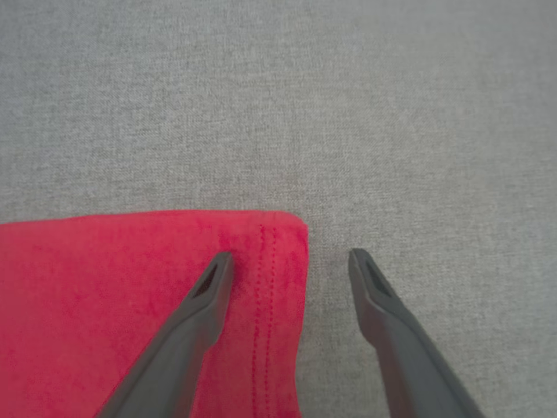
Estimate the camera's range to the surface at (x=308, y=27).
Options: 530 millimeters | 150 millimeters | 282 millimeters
150 millimeters
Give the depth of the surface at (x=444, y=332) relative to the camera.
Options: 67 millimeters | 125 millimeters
125 millimeters
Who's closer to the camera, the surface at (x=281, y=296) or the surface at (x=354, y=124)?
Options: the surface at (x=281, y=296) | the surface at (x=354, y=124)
the surface at (x=281, y=296)
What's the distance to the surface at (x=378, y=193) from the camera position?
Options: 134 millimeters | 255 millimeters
134 millimeters
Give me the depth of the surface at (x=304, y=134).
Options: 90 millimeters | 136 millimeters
136 millimeters
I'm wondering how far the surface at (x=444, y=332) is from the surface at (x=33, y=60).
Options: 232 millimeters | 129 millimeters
232 millimeters
